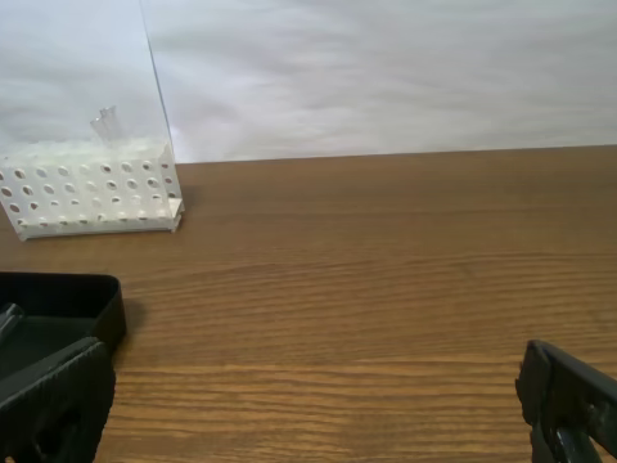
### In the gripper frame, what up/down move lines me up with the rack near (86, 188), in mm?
It's 94 mm down.

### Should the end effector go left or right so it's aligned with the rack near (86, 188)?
Going by the photo, left.

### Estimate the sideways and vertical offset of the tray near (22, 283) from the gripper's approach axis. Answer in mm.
It's 244 mm to the left and 124 mm down in the gripper's frame.

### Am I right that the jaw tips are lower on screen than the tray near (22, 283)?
Yes.

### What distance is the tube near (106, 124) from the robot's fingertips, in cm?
My estimate: 42.3 cm.

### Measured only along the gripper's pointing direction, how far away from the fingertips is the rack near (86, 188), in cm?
Looks like 33.9 cm.

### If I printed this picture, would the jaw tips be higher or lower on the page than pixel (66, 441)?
The jaw tips are higher in the picture.

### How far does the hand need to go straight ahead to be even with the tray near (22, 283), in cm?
Still 20.6 cm.

